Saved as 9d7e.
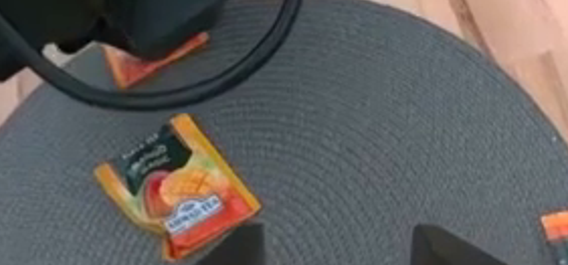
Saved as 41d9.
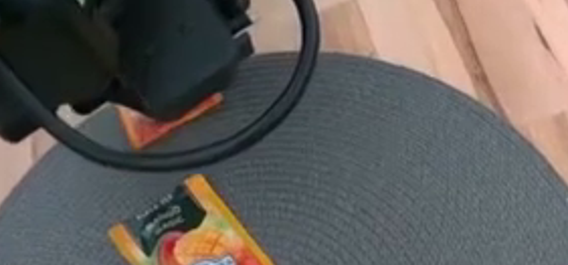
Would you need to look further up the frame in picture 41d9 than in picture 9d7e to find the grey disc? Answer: No
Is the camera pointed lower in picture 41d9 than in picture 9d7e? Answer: No
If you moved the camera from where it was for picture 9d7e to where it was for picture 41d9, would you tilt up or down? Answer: Up
